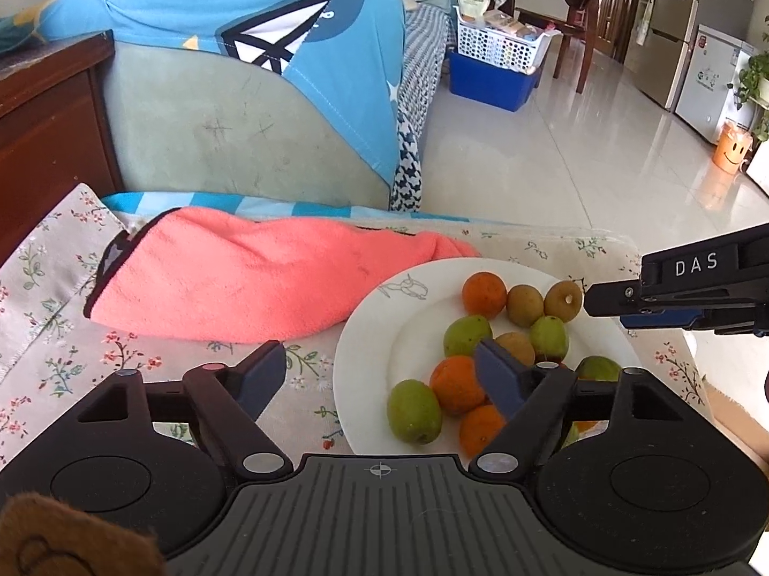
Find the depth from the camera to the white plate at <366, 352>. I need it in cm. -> 23.6 cm.
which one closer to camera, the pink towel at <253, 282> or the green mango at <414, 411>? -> The green mango.
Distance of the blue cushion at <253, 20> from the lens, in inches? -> 11.3 in.
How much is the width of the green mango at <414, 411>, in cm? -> 2.8 cm.
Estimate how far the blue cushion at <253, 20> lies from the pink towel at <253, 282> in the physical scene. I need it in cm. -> 22.0 cm.
